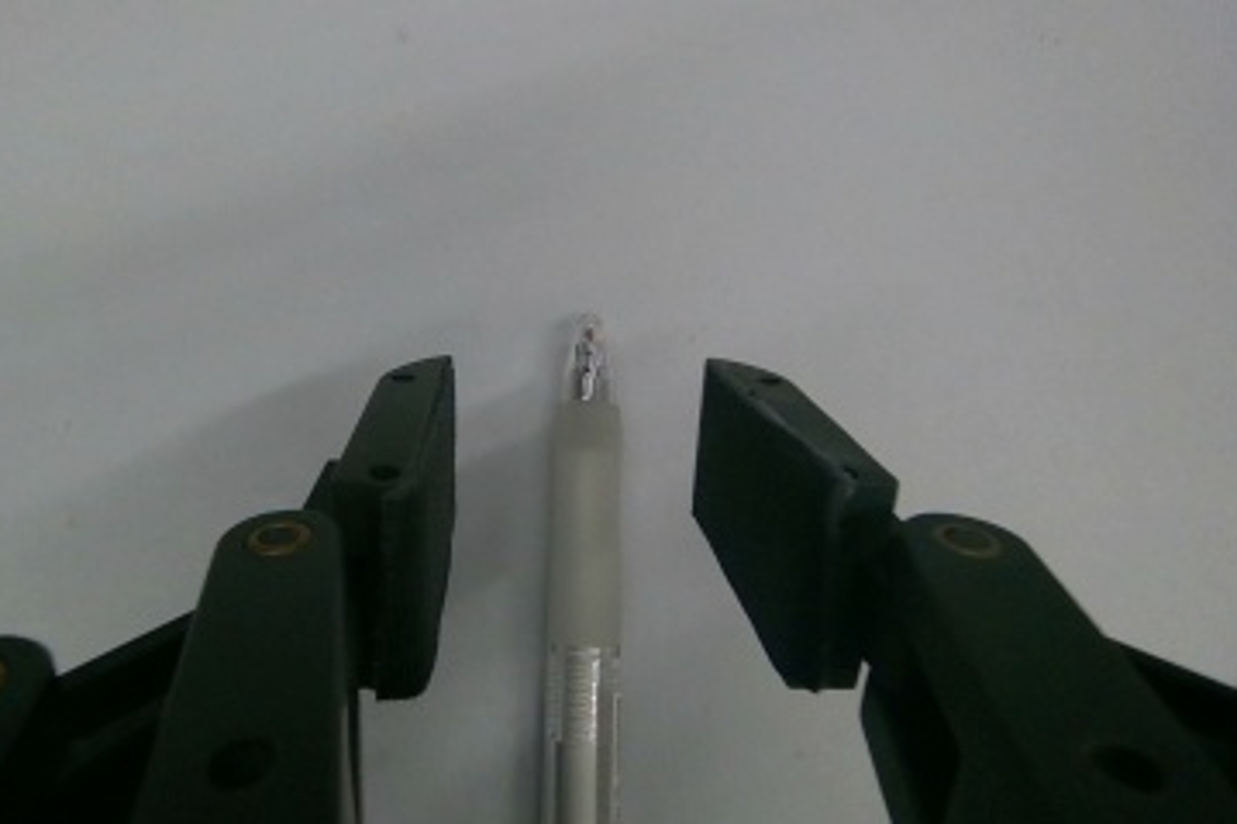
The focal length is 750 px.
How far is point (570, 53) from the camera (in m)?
0.148
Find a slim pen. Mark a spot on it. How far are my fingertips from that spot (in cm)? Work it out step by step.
Where the fingertips would meet: pixel (594, 427), depth ≈ 11.2 cm
Slim pen: pixel (587, 570), depth ≈ 12.5 cm
Ahead = object depth − fingertip depth = 12.5 − 11.2 = 1.3 cm
Right of the fingertips ≈ 0.0 cm
Down from the fingertips ≈ 2.4 cm
Straight-line distance = √(ahead² + right² + down²) = √(1.3² + 0.0² + 2.4²) = 2.7 cm
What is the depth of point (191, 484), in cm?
12.2
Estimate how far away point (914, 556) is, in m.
0.068
